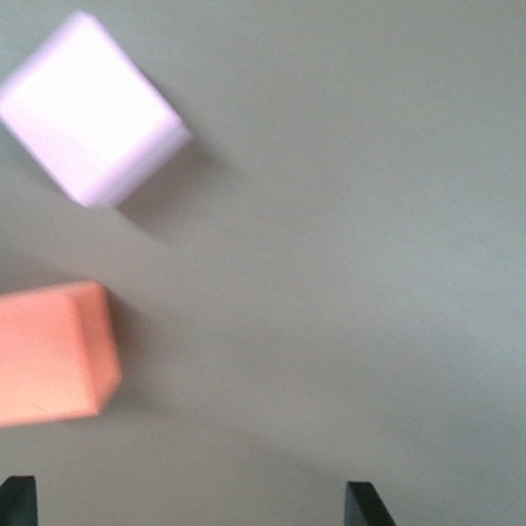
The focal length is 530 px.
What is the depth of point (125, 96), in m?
0.231
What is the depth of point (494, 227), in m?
0.296
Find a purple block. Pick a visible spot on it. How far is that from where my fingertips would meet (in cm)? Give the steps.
Where the fingertips would meet: at (191, 506), depth ≈ 16.4 cm
Purple block: at (80, 107), depth ≈ 23.2 cm
Ahead = object depth - fingertip depth = 23.2 - 16.4 = 6.8 cm
Right of the fingertips ≈ -5.4 cm
Down from the fingertips ≈ -15.2 cm
Total distance = √(ahead² + right² + down²) = √(6.8² + (-5.4)² + (-15.2)²) = 17.5 cm
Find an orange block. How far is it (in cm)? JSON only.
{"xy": [35, 356], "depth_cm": 25.5}
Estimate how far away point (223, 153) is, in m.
0.293
